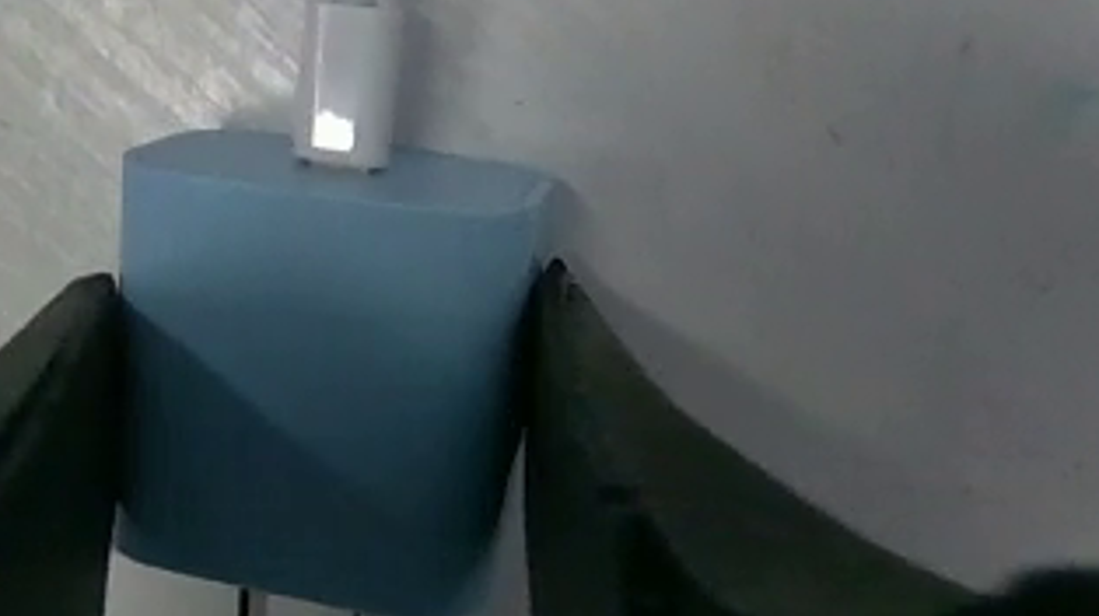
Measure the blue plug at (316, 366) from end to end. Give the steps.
Physical span ≈ 4.1 cm
Edges: (290, 592), (339, 168)
Span in pixels = √((339 − 290)² + (592 − 168)²) = 427 px
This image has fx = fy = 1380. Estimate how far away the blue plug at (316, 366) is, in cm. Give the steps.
Depth = focal length × physical span / span in pixels = 1380 × 4.1 / 427 = 13.3 cm
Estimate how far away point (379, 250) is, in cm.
12.6
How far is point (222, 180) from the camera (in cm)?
12.8
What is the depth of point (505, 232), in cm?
12.5
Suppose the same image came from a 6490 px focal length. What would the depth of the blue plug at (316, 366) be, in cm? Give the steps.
Depth = focal length × physical span / span in pixels = 6490 × 4.1 / 427 = 62.3 cm
